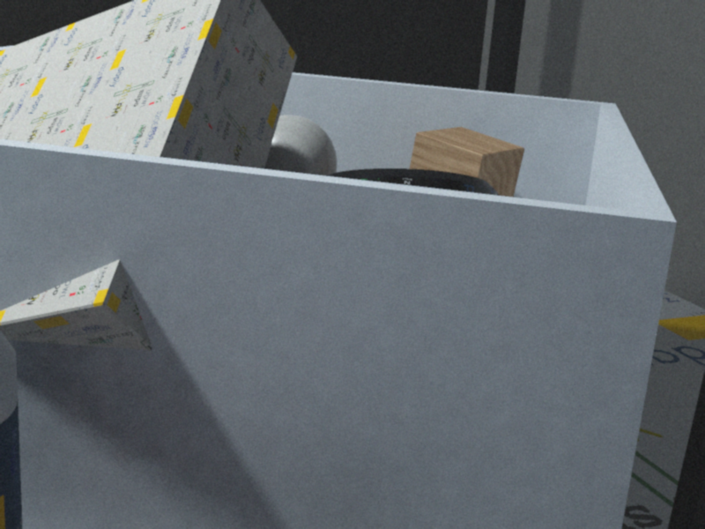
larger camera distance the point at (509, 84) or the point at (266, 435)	The point at (509, 84)
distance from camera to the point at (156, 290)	34.9cm
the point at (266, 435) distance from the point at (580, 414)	11.4cm
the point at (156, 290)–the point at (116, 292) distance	1.4cm
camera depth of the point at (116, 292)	34.3cm
